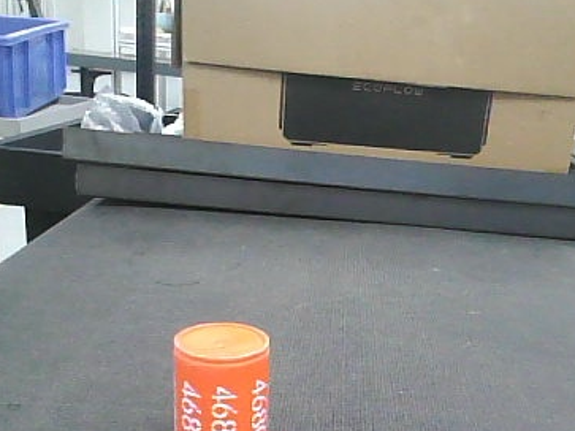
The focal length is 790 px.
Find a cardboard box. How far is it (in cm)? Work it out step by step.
Location: (232, 105)
Endpoints: (184, 101), (574, 137)
Span in pixels = √((574 − 184)² + (137 − 101)²) = 392 px
Physical span ≈ 47.2 cm
Distance from the camera = focal length × physical span / span in pixels = 790 × 47.2 / 392 = 95.1 cm
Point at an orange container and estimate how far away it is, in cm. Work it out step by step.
Location: (222, 358)
Endpoints: (175, 414), (268, 414)
Span in pixels = 268 − 175 = 93 px
Physical span ≈ 4.4 cm
Distance from the camera = focal length × physical span / span in pixels = 790 × 4.4 / 93 = 37.4 cm
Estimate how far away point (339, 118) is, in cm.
93.1
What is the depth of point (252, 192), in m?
0.94
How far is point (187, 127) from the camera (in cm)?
97.8
